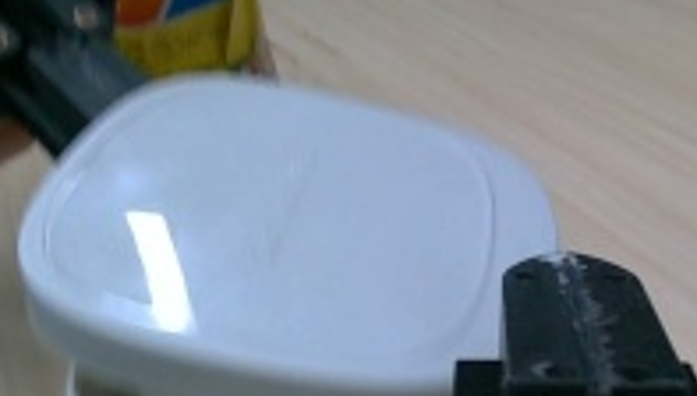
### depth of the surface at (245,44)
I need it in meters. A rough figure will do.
It's about 0.33 m away.

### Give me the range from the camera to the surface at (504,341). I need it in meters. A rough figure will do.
It's 0.08 m away.

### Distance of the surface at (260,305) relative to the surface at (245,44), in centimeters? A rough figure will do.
My estimate is 21 cm.

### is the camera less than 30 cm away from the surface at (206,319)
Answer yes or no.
Yes.

